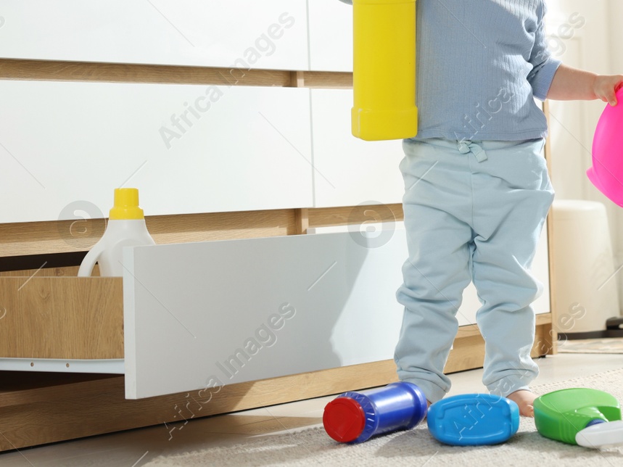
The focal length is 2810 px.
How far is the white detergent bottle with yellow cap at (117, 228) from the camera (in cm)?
398.2
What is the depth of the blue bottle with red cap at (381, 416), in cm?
391.5
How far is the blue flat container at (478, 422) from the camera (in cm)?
387.0
